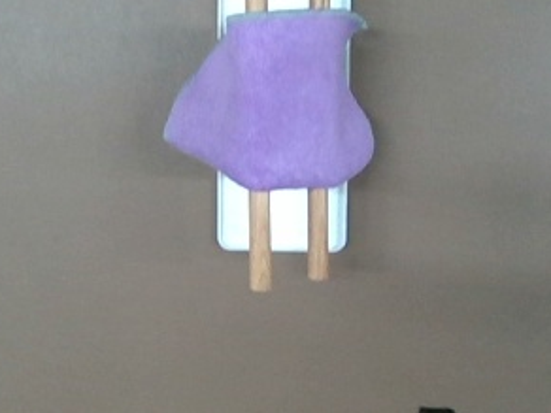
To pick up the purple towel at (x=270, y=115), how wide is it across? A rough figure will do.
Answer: 121 mm.
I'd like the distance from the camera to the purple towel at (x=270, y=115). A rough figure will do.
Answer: 465 mm.
